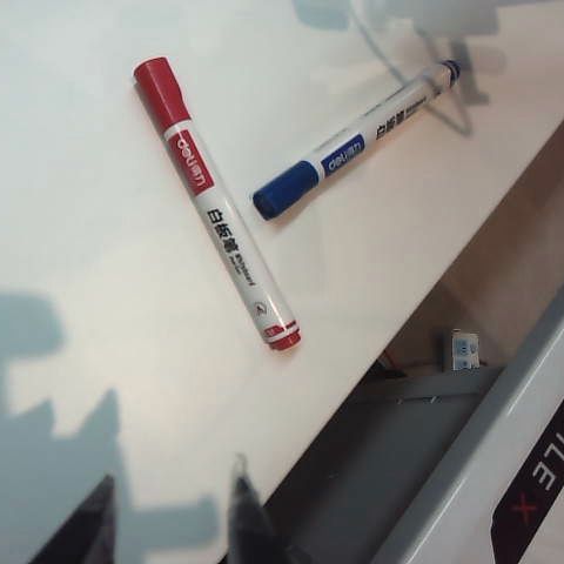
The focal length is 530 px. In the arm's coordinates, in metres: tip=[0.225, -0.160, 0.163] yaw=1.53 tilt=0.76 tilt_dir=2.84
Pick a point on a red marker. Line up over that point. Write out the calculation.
Red marker: at (216, 203)
Going straight down, the gripper lands at: (125, 442)
Gap right in the picture ≈ 0.033 m
Gap up in the picture ≈ 0.104 m
Picture right, in the arm's axes = (cos(yaw), sin(yaw)) = (cos(1.53), sin(1.53)) = (0.041, 0.999)
Picture up, in the arm's axes = (-sin(yaw), cos(yaw)) = (-0.999, 0.041)
Move = gap right * picture right + gap up * picture up = 0.033 * (0.041, 0.999) + 0.104 * (-0.999, 0.041) = (-0.103, 0.037) m
New position = tip + move = (0.225, -0.160) + (-0.103, 0.037) = (0.122, -0.123) m
Length of the move = sqrt((-0.103)^2 + 0.037^2) = 0.109 m
Lined up already (within 0.02 m)? 0.109 >= 0.02, so no
